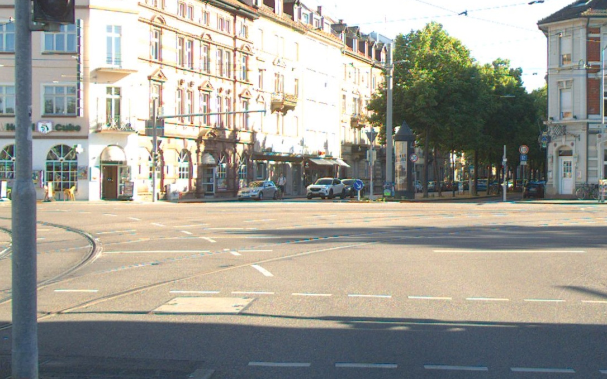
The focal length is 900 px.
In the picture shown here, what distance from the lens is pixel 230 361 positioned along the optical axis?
7216 millimetres

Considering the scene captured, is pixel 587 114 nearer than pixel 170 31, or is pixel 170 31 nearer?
pixel 587 114

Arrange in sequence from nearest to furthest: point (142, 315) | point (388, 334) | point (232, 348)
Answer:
point (232, 348) → point (388, 334) → point (142, 315)

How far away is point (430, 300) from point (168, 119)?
5493cm

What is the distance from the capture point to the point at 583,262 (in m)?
14.7

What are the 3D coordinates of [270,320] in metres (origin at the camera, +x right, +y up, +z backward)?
(-0.31, -1.21, -8.86)

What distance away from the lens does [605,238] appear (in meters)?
19.3

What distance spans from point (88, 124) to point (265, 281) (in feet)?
161

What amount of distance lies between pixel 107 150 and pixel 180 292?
162 feet

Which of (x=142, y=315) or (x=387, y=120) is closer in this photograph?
(x=142, y=315)

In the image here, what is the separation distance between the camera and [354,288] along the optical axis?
36.7ft

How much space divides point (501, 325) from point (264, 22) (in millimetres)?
72352

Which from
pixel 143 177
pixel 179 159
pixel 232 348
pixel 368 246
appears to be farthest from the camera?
pixel 179 159

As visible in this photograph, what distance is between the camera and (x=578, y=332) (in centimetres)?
843

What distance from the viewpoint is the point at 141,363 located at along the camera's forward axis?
7.05 m

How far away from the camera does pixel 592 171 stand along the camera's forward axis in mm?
56242

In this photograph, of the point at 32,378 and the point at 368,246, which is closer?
the point at 32,378

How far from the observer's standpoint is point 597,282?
40.0ft

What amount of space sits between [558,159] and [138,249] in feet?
150

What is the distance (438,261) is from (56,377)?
8.96 m

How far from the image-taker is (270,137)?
80.5m

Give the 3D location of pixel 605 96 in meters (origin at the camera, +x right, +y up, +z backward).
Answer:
(19.34, 5.67, -56.32)

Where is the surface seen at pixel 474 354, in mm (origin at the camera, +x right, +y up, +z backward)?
(1436, -1321, -7500)
